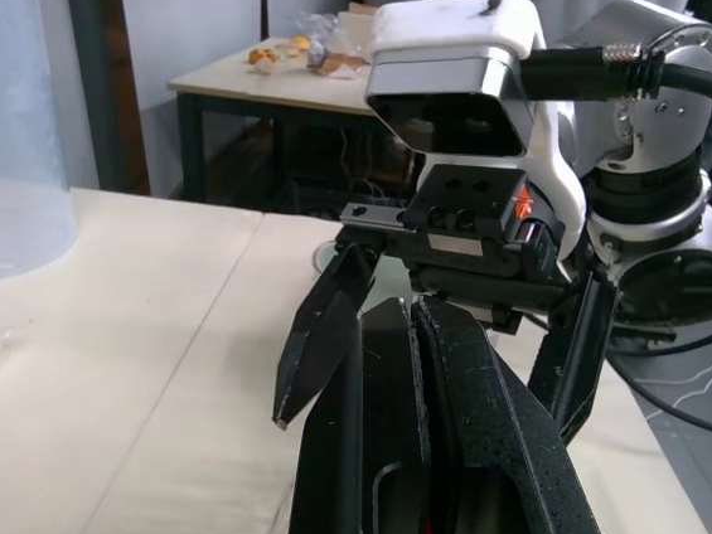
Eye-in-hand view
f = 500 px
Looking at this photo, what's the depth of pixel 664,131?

8.9 inches

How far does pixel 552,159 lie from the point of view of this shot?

6.3 inches

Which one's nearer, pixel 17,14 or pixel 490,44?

pixel 490,44

